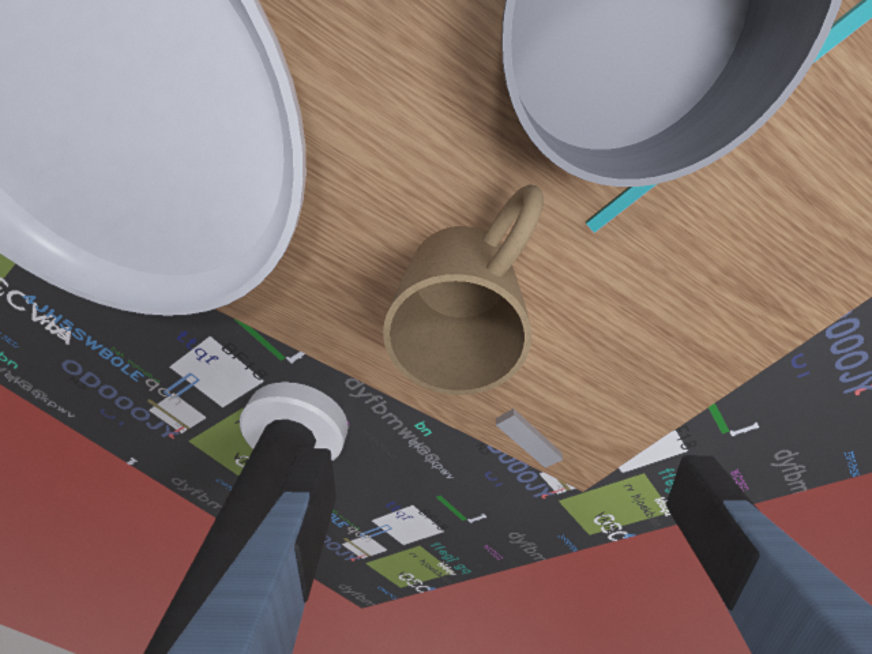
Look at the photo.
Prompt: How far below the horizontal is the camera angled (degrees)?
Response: 55°.

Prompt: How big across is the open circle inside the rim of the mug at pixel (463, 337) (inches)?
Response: 2.8 inches.

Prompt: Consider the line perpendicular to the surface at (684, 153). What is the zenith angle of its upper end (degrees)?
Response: 89°.

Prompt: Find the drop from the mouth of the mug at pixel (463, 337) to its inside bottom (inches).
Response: 2.7 inches.

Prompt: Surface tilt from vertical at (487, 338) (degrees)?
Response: 4°.

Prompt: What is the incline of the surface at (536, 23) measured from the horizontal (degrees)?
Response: 0°.

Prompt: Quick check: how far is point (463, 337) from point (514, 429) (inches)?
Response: 4.6 inches.

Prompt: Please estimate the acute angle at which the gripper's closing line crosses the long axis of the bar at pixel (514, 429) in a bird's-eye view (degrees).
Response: 46°.

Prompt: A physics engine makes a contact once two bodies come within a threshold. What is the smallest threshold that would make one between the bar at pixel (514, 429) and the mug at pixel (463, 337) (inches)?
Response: 3.8 inches.

